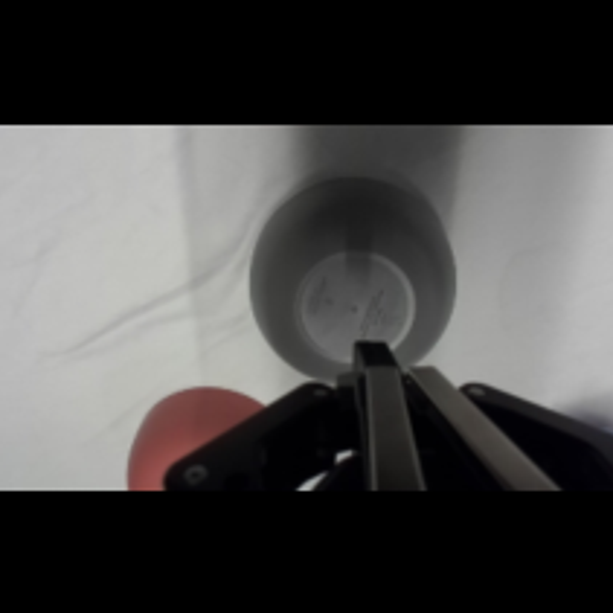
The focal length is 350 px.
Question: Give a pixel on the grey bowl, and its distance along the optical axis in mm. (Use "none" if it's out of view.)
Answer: [352, 294], 249 mm

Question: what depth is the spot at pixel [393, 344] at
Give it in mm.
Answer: 260 mm.

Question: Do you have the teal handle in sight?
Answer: No.

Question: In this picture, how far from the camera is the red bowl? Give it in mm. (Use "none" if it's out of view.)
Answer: 320 mm.

